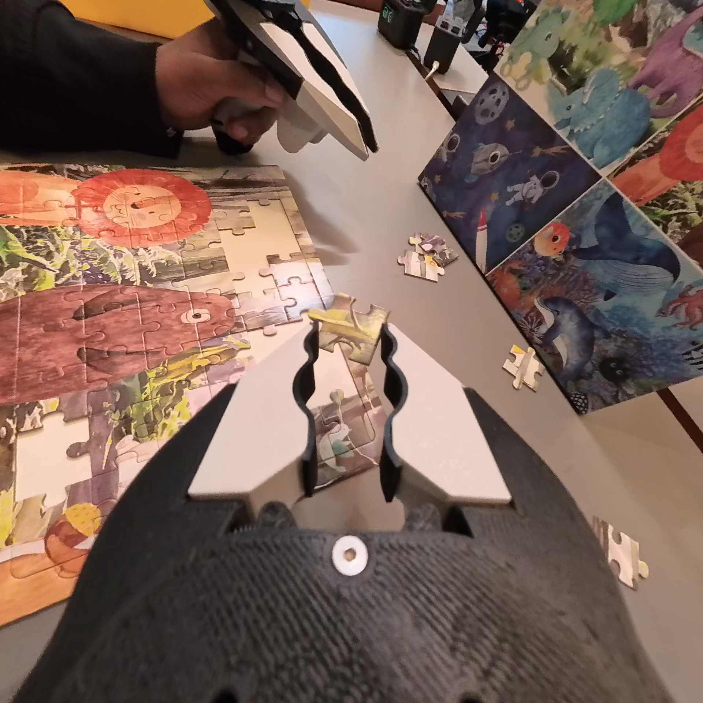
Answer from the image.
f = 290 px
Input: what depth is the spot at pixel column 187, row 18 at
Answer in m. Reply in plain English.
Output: Relative to the camera, the spot at pixel column 187, row 18 sits at a depth of 0.347 meters.
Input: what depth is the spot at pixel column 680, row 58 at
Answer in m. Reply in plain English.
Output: Relative to the camera, the spot at pixel column 680, row 58 sits at a depth of 0.187 meters.
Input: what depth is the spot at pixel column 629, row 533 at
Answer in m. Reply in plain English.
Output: Relative to the camera, the spot at pixel column 629, row 533 sits at a depth of 0.213 meters.
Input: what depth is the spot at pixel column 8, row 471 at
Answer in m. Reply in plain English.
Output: Relative to the camera, the spot at pixel column 8, row 471 sits at a depth of 0.147 meters.
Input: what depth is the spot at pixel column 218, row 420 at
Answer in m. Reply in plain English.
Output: Relative to the camera, the spot at pixel column 218, row 420 sits at a depth of 0.081 meters.
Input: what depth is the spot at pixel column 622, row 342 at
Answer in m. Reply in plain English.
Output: Relative to the camera, the spot at pixel column 622, row 342 sits at a depth of 0.223 meters.
